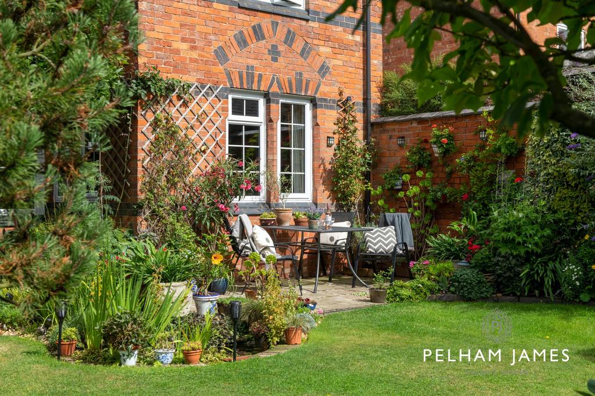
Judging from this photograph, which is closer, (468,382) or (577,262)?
(468,382)

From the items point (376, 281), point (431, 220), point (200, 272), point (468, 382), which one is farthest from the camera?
point (431, 220)

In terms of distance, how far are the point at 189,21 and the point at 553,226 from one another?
17.1 ft

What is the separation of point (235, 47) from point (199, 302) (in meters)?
4.34

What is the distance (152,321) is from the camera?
17.4 ft

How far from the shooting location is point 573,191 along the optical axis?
301 inches

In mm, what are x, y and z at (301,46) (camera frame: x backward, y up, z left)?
(-10039, 2257, -56)

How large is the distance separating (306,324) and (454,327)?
1385 mm

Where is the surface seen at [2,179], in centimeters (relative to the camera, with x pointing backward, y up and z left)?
(-184, 5, 80)

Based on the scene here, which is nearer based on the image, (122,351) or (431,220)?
(122,351)

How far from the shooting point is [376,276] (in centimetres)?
811

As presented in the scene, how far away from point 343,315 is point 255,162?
134 inches

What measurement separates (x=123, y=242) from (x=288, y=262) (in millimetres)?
3165

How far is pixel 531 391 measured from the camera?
422 cm

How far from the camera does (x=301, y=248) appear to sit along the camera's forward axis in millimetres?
9070

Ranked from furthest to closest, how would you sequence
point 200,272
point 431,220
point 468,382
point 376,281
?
point 431,220 → point 376,281 → point 200,272 → point 468,382

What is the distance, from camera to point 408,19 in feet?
5.56

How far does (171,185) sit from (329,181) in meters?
2.79

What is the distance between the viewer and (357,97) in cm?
1073

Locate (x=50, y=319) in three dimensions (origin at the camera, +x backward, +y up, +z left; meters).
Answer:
(-6.07, -1.09, 2.22)

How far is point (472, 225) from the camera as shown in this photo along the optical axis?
8609mm

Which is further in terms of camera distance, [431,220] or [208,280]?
[431,220]

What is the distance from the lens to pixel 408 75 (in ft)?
5.70
